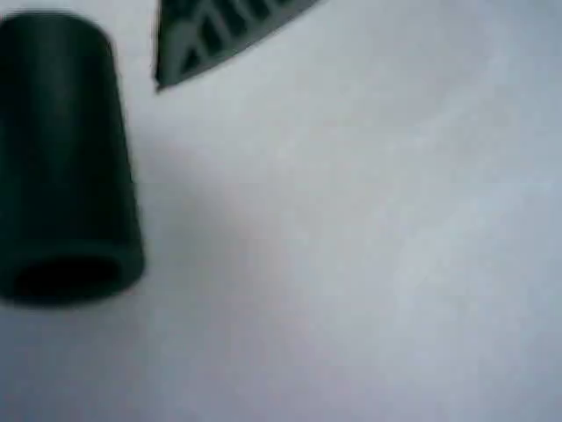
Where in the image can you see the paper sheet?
[369,246]

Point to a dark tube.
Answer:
(66, 158)

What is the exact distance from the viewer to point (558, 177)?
0.150 meters
